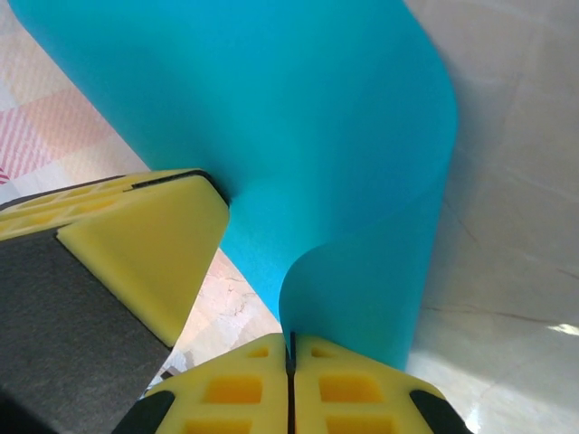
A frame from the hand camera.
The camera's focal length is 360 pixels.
(1) Answer this for the image: the point at column 222, row 115 closer to the camera than the point at column 98, row 176? Answer yes or no.
Solution: Yes.
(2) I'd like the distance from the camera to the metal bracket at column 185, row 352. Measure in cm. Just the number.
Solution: Not in the image.
(3) Locate any sheet and estimate the distance from the camera (cm).
Solution: column 317, row 117, 6.7 cm
